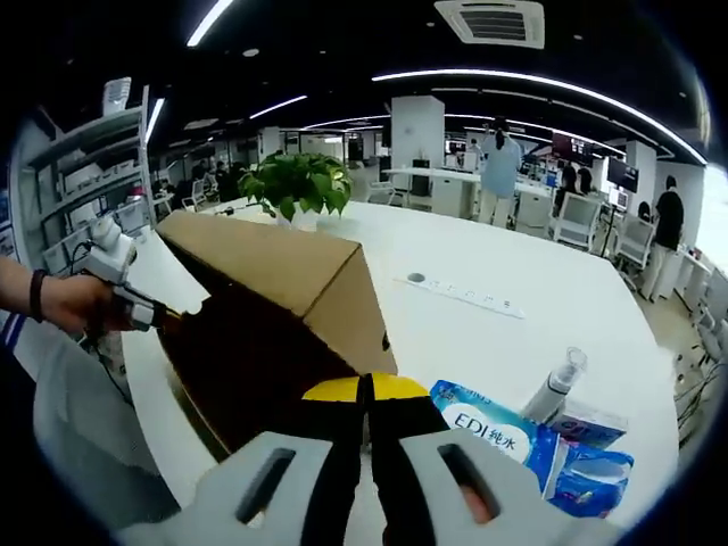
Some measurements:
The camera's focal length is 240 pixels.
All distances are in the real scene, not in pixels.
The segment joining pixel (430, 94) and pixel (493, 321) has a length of 5.80 m.
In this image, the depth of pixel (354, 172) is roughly 5.26 m.
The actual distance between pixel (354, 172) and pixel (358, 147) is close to 0.91 m.
